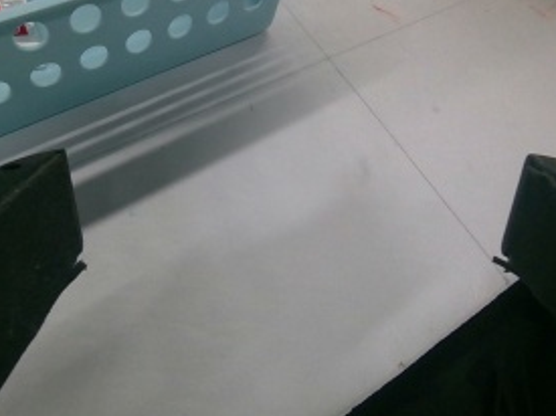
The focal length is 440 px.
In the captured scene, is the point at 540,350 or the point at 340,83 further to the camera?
the point at 340,83

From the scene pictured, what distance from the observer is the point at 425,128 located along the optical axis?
174 mm

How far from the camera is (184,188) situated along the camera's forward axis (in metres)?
0.144

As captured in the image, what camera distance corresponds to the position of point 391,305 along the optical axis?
141 mm

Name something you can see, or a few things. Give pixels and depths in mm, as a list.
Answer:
- basket wall [67,37]: 120 mm

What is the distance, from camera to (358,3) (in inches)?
7.75

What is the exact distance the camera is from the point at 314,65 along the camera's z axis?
0.579 ft

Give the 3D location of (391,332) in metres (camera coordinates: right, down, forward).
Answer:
(0.035, 0.039, 0.137)

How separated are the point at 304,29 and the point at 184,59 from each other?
5.4cm

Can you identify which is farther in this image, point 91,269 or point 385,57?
point 385,57

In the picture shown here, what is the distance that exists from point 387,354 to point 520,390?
42 mm

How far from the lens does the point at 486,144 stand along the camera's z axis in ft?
0.578

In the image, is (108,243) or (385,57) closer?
(108,243)

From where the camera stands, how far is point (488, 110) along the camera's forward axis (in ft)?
0.605

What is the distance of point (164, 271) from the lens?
132mm

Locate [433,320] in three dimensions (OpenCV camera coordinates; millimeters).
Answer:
(50, 36, 142)

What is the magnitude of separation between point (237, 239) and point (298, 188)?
2.8 cm
